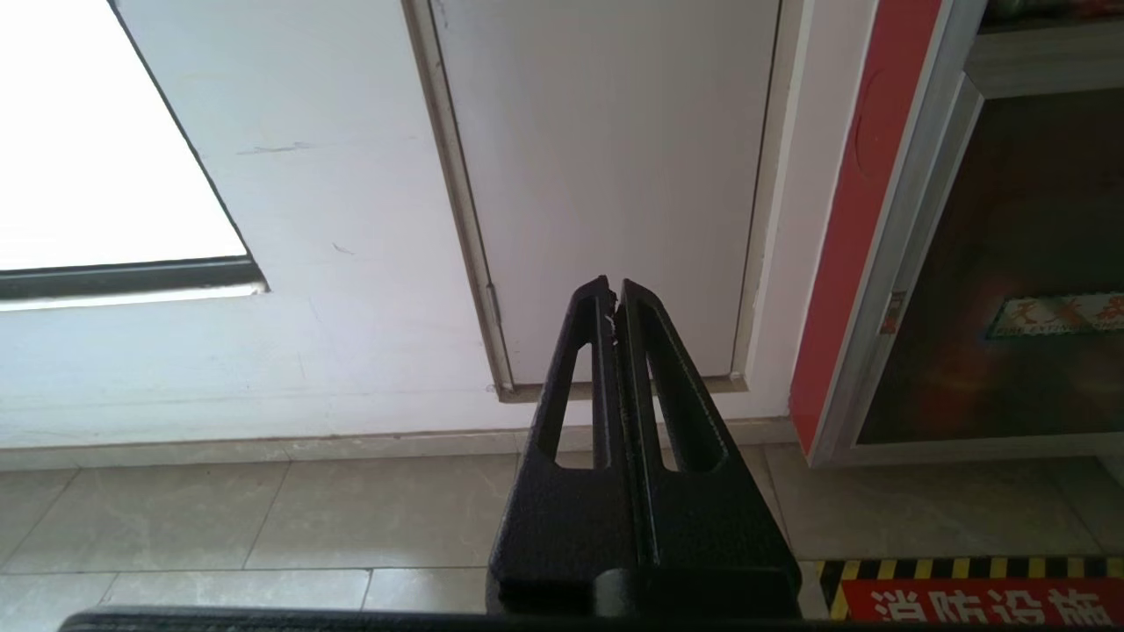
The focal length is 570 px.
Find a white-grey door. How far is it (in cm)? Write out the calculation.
Location: (616, 175)
Edge pixels: (471, 193), (753, 193)
Size in pixels = 753 - 471 = 282 px
True size ≈ 48.2 cm
Depth = focal length × true size / size in pixels = 570 × 48.2 / 282 = 97.4 cm
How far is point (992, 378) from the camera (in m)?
0.948
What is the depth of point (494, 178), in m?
0.967
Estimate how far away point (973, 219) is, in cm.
76.1
